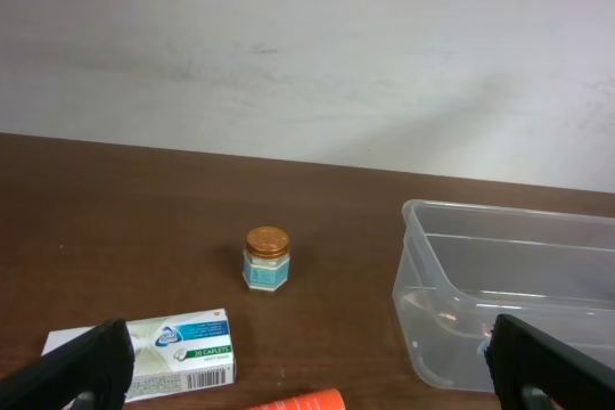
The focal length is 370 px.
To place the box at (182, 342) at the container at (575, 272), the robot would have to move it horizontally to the right in the image.
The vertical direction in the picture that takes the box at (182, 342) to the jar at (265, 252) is up.
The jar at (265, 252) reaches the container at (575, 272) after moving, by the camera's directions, 30.9 cm to the right, 2.7 cm down and 4.2 cm forward.
